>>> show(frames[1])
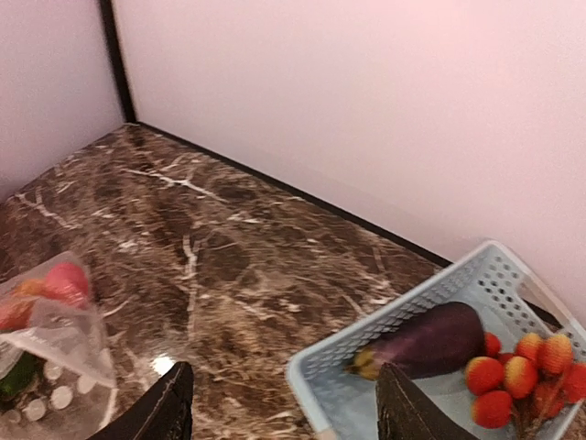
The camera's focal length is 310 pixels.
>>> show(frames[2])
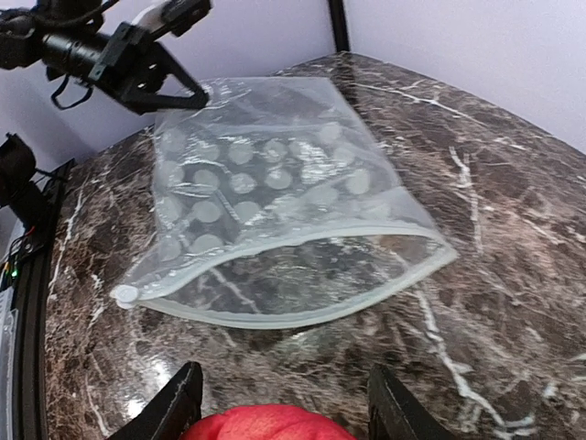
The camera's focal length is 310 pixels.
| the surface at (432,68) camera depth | 524 mm |
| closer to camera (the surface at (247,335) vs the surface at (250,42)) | the surface at (247,335) |
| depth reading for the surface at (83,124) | 561 mm |
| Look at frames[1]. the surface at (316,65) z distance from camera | 385 mm |
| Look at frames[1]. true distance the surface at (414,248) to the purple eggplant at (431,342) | 209 mm |
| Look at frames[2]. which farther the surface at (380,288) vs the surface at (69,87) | the surface at (69,87) |
